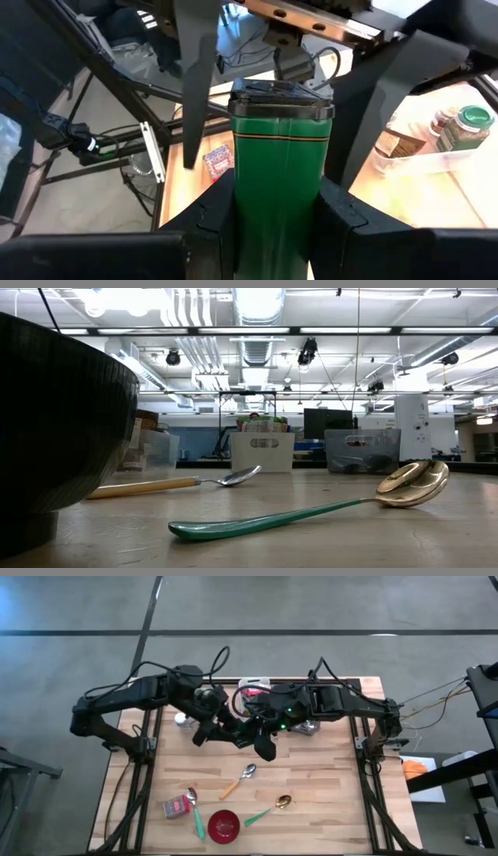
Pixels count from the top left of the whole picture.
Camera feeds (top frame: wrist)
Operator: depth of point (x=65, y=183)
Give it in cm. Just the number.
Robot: 193.5
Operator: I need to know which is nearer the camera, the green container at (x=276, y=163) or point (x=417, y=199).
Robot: green container at (x=276, y=163)
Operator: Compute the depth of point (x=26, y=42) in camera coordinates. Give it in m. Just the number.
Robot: 2.348
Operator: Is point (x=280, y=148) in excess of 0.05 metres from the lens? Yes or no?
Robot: yes
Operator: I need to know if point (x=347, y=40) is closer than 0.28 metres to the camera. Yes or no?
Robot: yes
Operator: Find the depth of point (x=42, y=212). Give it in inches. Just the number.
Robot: 71.8
